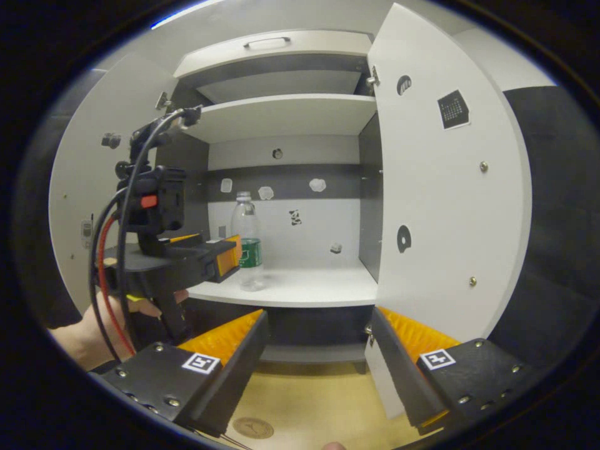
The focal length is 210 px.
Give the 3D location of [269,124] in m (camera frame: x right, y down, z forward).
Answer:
(-0.088, -0.305, 0.471)

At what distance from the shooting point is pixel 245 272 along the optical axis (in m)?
0.40

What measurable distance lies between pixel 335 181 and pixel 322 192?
2.19 inches

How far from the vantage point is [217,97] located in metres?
0.49

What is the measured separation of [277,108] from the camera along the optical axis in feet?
1.22

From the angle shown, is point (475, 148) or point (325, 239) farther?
point (325, 239)

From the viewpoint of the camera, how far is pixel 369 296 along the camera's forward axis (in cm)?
34.2

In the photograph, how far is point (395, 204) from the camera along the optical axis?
0.897 feet

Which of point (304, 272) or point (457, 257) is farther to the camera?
point (304, 272)

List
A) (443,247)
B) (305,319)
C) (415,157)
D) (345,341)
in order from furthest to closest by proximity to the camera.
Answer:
(305,319) → (345,341) → (415,157) → (443,247)

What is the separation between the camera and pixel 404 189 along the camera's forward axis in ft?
0.80

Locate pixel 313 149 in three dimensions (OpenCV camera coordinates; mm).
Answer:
(38, -267, 582)

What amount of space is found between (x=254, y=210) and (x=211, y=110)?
28.4 cm

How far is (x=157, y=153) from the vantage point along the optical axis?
0.34 metres

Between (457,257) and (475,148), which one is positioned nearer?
(475,148)

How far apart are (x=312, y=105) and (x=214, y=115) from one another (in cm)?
22.4

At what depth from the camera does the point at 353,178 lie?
0.59 meters

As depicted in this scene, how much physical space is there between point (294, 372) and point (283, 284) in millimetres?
340

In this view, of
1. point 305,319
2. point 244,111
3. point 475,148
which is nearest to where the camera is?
point 475,148

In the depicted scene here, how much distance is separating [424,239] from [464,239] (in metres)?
0.07

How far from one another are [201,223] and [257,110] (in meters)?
0.40

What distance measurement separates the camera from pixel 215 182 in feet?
1.97

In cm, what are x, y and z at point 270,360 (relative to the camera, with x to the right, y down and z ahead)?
(-8.2, 37.4, 38.0)
